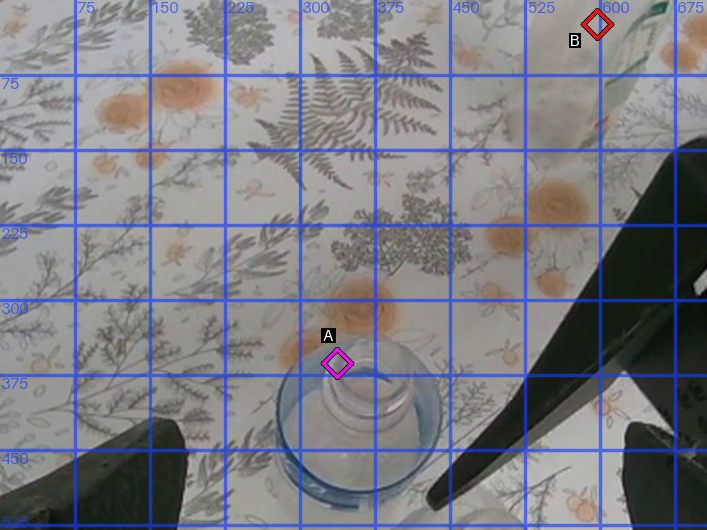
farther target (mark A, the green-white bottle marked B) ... green-white bottle marked B
